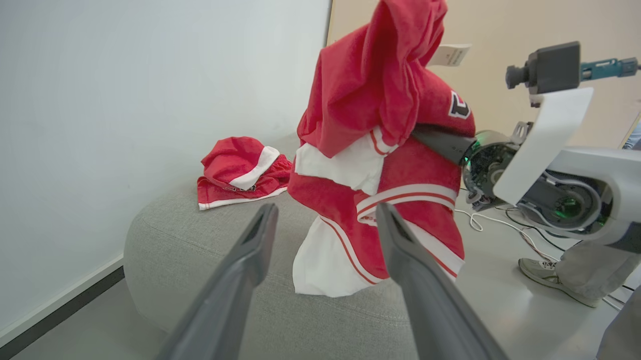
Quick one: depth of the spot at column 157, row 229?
39.9 cm
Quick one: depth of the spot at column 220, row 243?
38.1 cm
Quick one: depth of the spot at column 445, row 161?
21.6 cm
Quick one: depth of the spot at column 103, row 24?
45.5 cm
